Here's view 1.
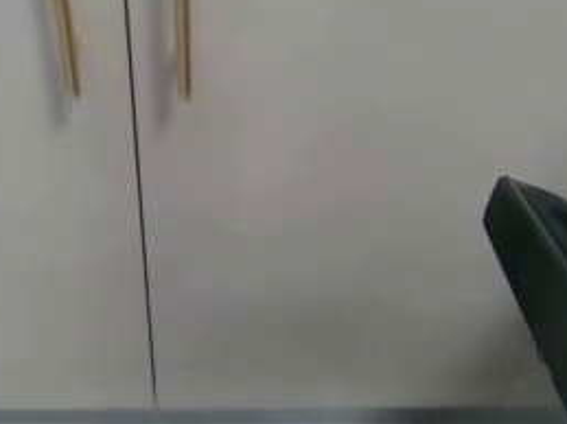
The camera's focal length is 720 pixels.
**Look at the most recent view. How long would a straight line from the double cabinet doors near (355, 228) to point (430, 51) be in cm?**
about 18.5 cm

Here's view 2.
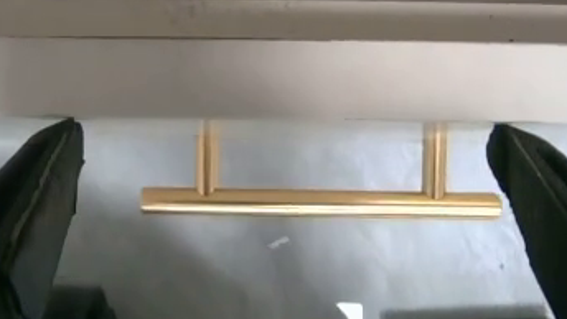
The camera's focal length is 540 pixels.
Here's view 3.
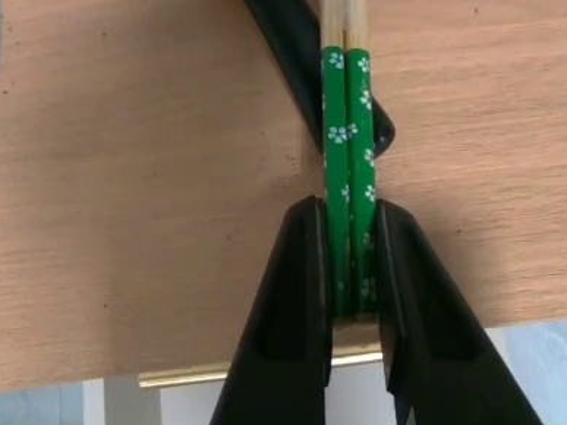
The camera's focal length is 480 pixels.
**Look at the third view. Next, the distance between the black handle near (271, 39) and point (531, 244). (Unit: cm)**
about 10.0 cm

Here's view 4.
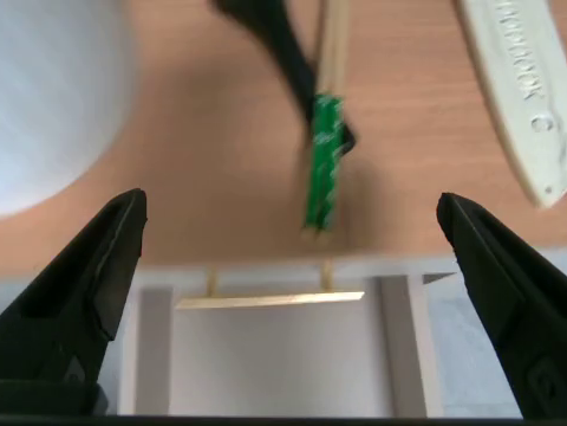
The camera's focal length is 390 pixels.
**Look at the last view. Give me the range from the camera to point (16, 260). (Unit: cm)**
about 21.8 cm

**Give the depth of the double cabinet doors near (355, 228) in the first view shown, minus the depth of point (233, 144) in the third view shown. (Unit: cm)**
52.3 cm

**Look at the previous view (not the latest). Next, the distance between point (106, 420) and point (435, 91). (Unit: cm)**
about 38.6 cm

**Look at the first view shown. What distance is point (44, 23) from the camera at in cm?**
about 49.7 cm

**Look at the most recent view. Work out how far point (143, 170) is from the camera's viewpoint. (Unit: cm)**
about 23.3 cm

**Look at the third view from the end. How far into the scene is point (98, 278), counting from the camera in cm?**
about 67.9 cm

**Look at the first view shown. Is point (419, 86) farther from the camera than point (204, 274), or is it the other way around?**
point (204, 274)

